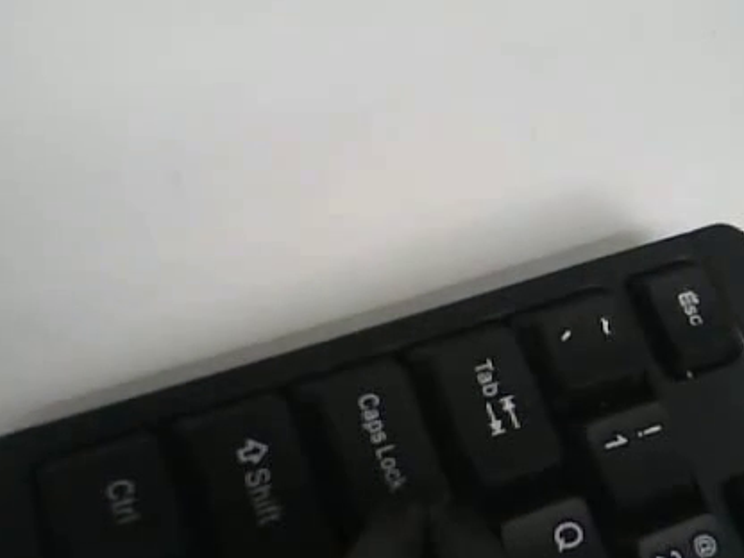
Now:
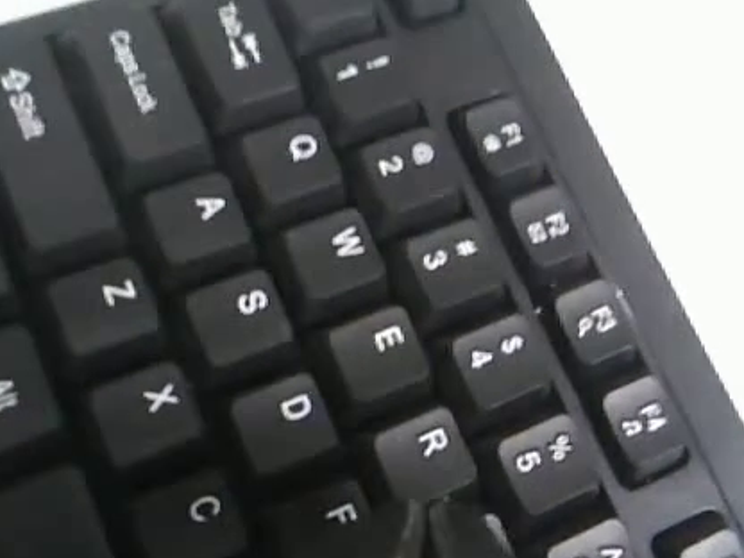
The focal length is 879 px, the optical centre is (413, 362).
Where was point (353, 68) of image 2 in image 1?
[622, 438]
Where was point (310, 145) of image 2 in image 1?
[575, 535]
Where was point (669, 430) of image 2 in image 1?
out of view
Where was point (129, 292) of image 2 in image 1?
out of view
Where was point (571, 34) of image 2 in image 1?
out of view
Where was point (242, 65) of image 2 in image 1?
[499, 431]
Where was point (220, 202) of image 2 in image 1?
out of view
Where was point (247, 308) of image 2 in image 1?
out of view
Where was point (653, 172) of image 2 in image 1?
out of view
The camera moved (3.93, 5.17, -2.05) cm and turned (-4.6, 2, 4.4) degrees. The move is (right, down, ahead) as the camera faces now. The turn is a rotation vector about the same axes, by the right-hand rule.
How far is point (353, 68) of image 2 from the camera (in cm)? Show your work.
In image 1: (622, 438)
Lens distortion: small
Without the rotation = (622, 438) rotated by (4.6, -2, -4.4) degrees = (592, 352)
Parallax in y = 352 − 68 = 284 px
Pixels from centre = 352 − 362 = -10 px
Depth = (focal length × move down − pixels from centre × move ahead) ÷ parallax = (879 × 5.17 − (-10) × (-2.05)) ÷ 284 = (4544.43 − 20.5) ÷ 284 = 4523.93 ÷ 284 = 15.9 cm
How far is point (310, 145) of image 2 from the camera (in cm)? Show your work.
In image 1: (575, 535)
Lens distortion: small
Without the rotation = (575, 535) rotated by (4.6, -2, -4.4) degrees = (552, 450)
Parallax in y = 450 − 145 = 305 px
Pixels from centre = 450 − 362 = 88 px
Depth = (focal length × move down − pixels from centre × move ahead) ÷ parallax = (879 × 5.17 − 88 × (-2.05)) ÷ 305 = (4544.43 − (-180.4)) ÷ 305 = 4724.83 ÷ 305 = 15.5 cm
